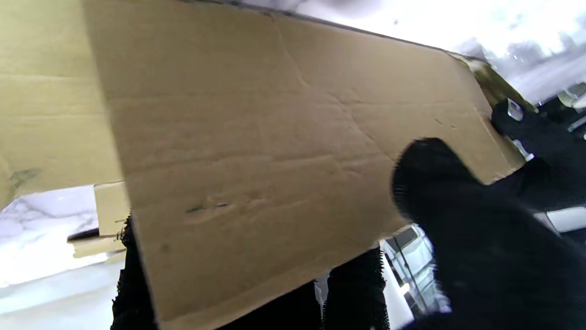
Input: Which one is farther, camera-wise: pixel (283, 20) or pixel (190, 268)?
Output: pixel (283, 20)
Input: Could you estimate how far pixel (351, 142) is from the camera?
Output: 10.7 centimeters
Input: Between pixel (236, 311) and pixel (200, 13), which is further from where the shot was taken?
Output: pixel (200, 13)
